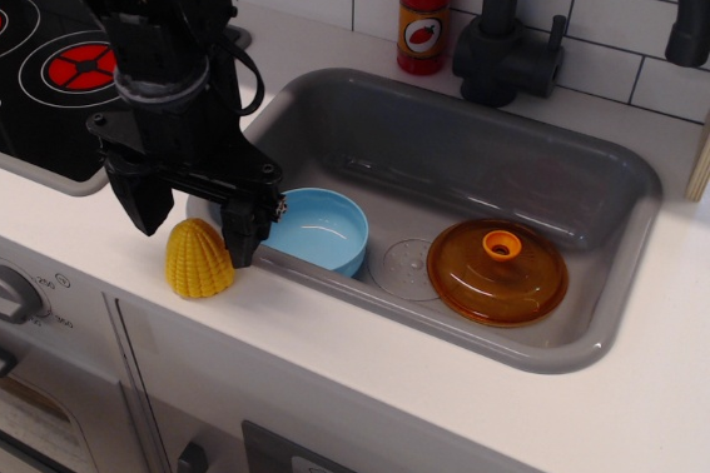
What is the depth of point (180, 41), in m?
0.30
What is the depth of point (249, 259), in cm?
37.9
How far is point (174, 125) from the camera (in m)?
0.32
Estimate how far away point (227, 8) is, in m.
0.31
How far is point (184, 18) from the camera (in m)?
0.28
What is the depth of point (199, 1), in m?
0.29
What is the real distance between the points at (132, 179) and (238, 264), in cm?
6.7
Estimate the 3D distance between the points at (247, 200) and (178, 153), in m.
0.04
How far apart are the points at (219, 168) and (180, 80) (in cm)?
4.9
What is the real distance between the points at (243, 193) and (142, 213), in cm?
7.0
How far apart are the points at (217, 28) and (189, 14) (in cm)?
2.7
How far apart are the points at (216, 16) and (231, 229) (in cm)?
10.1
